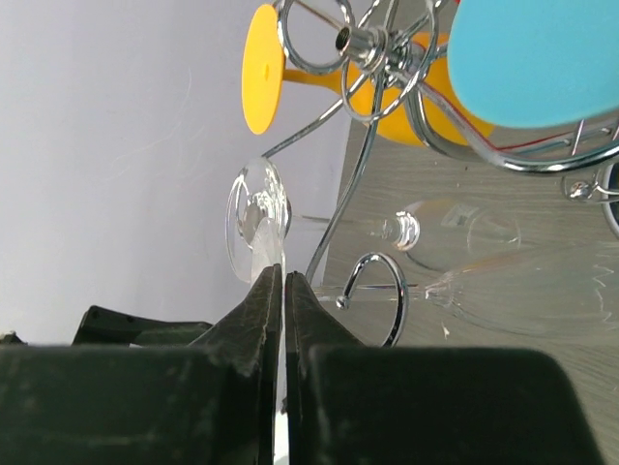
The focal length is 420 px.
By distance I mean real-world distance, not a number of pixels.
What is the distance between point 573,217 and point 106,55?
693 millimetres

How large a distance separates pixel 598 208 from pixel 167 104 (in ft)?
2.095

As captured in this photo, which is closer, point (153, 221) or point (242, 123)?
point (153, 221)

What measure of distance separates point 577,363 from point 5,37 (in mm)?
841

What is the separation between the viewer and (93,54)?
654 millimetres

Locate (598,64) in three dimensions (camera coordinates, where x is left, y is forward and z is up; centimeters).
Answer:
(-5.3, 7.9, 3.1)

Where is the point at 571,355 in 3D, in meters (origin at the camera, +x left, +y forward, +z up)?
(-0.247, 0.403, -0.116)

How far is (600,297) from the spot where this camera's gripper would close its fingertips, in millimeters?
363

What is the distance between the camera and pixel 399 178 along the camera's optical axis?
2.157 feet

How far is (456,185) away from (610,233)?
0.645 ft

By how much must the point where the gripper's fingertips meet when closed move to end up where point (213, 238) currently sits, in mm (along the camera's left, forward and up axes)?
(174, 638, 6)

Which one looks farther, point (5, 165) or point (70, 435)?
point (5, 165)

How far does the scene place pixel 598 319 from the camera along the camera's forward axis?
0.384 m

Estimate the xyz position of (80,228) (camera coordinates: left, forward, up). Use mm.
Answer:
(383, 680, 7)

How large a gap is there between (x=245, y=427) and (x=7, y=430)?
0.087 feet

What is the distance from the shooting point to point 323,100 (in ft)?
2.796

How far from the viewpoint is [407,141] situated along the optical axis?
312 mm

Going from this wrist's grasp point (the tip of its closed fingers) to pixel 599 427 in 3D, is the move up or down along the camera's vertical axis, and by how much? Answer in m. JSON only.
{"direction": "down", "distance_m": 0.155}

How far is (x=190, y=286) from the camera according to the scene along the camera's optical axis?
779 millimetres

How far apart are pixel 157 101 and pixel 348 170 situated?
363 millimetres

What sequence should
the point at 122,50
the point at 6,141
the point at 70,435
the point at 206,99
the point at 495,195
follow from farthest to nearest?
the point at 206,99 → the point at 122,50 → the point at 6,141 → the point at 495,195 → the point at 70,435

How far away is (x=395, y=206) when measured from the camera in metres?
0.662

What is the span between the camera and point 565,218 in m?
0.426

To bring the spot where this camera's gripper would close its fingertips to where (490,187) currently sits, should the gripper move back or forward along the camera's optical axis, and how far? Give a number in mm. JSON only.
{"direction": "forward", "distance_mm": 360}

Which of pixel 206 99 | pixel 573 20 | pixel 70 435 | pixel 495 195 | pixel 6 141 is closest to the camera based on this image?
pixel 70 435

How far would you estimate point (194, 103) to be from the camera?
73.7 centimetres
